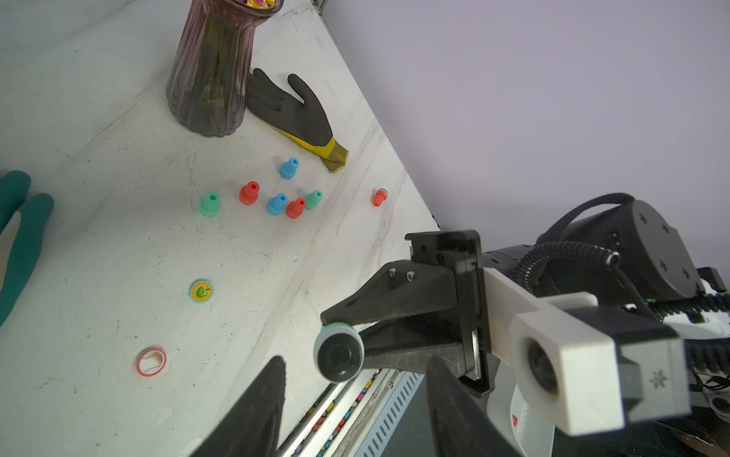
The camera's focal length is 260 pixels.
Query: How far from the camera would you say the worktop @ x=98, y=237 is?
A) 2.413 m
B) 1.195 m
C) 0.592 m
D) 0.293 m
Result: D
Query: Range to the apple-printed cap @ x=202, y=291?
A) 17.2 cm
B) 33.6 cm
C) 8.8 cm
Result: B
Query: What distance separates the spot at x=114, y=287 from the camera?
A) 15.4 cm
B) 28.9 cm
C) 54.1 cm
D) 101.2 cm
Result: B
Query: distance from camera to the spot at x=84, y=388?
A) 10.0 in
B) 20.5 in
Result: A
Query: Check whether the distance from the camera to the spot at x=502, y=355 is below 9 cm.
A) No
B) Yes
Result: A
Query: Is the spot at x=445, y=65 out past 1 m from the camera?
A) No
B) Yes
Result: A
